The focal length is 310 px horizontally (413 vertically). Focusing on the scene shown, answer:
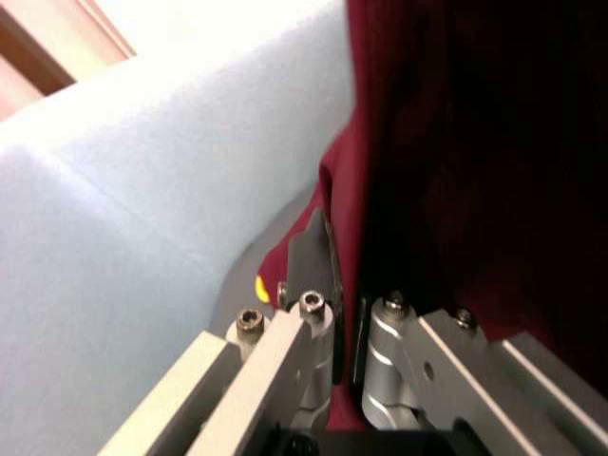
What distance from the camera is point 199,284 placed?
553mm

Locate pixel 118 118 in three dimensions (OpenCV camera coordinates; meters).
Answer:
(-0.256, -0.119, 0.429)

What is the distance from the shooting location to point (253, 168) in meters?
0.48

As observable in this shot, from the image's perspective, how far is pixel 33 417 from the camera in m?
0.32

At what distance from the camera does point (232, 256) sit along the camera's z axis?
56.2 centimetres

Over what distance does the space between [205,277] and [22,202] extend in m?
0.27

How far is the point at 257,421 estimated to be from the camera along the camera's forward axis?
0.06m

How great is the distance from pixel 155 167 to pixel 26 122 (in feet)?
0.60

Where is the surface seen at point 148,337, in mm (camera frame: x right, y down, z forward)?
(-224, 116, 451)

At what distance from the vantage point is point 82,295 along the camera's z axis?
40.2 cm

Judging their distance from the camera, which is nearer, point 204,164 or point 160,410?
point 160,410

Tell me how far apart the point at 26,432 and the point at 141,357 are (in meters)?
0.13

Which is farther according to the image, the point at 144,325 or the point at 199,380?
the point at 144,325

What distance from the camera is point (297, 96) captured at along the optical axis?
0.43m

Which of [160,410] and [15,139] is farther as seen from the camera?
[15,139]

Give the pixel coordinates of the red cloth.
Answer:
(456, 143)

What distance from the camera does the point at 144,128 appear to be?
1.419 ft

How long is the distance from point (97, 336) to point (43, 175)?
0.612 feet
